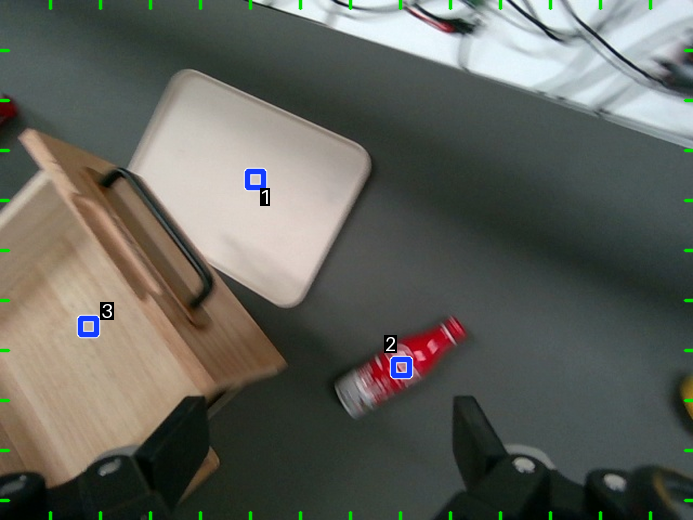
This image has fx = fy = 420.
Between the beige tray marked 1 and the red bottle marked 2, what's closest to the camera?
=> red bottle
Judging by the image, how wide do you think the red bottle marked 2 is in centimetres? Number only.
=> 5.7
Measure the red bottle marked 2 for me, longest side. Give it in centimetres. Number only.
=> 19.0
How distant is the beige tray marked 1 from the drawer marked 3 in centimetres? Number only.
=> 32.7
